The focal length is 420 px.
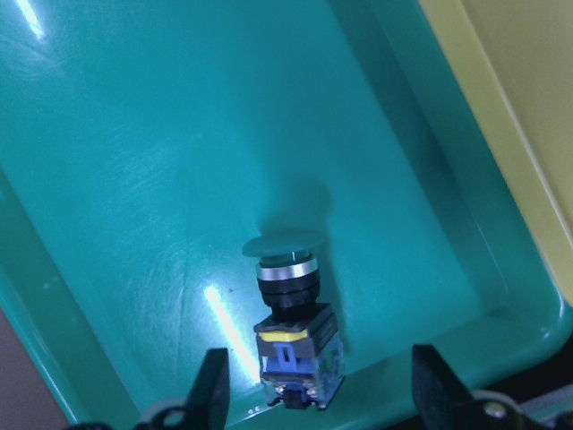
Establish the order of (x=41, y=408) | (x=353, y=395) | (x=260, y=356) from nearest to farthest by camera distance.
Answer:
(x=260, y=356), (x=353, y=395), (x=41, y=408)

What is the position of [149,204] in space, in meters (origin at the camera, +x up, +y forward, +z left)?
(0.006, 0.221, 0.074)

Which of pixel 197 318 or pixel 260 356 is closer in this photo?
pixel 260 356

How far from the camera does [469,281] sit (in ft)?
0.69

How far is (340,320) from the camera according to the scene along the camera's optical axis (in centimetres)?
22.0

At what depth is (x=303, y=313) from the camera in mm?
192

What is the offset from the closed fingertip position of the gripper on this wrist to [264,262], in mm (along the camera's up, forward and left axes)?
(35, 41, 23)

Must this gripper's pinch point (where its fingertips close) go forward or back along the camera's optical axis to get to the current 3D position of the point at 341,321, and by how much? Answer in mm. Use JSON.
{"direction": "forward", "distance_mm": 60}

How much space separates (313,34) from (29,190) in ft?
0.56

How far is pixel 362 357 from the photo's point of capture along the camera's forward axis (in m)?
0.22

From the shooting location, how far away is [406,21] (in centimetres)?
18.3

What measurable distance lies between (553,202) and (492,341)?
7.3 centimetres

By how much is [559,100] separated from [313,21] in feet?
0.40

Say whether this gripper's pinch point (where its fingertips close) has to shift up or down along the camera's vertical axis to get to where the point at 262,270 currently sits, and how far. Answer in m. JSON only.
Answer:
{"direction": "up", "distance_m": 0.032}

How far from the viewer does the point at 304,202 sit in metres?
0.21

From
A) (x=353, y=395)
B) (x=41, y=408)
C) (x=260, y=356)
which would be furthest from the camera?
(x=41, y=408)

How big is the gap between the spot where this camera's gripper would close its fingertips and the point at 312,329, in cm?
2.7

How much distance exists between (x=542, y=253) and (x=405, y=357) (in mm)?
85

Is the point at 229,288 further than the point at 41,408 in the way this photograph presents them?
No

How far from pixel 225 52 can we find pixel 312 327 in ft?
0.46

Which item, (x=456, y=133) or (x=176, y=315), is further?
(x=176, y=315)

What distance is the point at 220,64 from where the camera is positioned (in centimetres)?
20.8

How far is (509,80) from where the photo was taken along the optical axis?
0.643 ft

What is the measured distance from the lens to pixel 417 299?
0.21 meters

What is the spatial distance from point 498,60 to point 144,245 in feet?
0.65

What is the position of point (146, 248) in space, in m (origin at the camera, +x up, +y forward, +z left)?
(-0.018, 0.225, 0.077)

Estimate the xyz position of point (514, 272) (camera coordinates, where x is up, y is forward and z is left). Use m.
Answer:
(-0.028, 0.200, -0.109)
